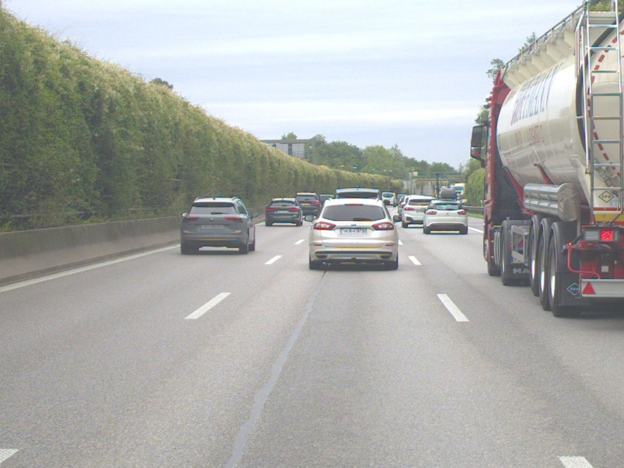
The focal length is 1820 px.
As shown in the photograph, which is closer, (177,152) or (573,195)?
(573,195)

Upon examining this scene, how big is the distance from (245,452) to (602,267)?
961cm

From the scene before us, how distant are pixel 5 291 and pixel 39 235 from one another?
21.1 feet

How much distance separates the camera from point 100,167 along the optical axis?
144 ft

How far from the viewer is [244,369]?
1577cm

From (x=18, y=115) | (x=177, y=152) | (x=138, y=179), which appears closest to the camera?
(x=18, y=115)

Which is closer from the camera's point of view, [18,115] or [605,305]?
[605,305]

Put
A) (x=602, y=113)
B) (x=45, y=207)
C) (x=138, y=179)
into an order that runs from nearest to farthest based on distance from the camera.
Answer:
(x=602, y=113) → (x=45, y=207) → (x=138, y=179)

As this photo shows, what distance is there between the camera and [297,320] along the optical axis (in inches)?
853

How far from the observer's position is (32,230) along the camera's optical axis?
109ft

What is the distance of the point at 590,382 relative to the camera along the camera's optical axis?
14832mm

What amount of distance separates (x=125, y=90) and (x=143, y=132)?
17.1 feet

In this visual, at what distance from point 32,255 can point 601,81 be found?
50.8ft

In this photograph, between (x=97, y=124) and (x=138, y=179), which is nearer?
(x=97, y=124)

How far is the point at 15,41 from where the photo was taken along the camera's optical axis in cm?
3255

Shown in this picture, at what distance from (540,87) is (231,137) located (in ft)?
167

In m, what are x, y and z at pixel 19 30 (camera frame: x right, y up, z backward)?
(-5.32, 3.68, -33.37)

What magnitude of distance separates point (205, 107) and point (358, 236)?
3516 cm

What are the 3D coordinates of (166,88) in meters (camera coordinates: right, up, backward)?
(-4.62, 4.63, -58.33)

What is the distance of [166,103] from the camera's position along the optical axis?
56.0 meters

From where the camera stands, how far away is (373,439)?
11.4 metres

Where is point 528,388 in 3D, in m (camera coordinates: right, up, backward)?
(1.71, -1.21, -14.35)

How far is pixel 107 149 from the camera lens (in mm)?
43859
